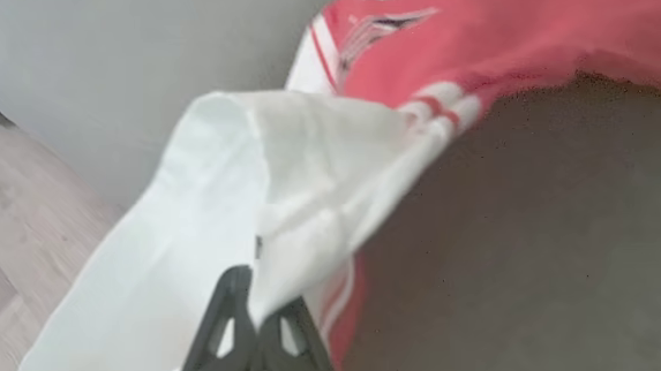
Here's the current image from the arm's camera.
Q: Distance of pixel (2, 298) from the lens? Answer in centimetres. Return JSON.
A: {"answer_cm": 104.3}
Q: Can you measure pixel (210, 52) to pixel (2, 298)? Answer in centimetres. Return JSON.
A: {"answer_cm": 80.7}
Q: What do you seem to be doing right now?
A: You seem to be handling a garment, with your gripper holding or pulling its white part.
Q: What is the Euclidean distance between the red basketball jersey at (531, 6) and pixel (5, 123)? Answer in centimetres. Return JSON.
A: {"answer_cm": 165.1}
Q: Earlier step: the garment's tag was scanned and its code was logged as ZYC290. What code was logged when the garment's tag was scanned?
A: The logged code was ZYC290.
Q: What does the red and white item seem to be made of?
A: It seems to be made of soft, thin fabric.
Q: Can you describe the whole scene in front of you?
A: A red and white garment with striped trim is bunched up across the view, and its white part hangs down near the dark jaws of your gripper. Behind it are plain grey surfaces, with a pale wood-look surface at the left edge. The picture is somewhat blurry.
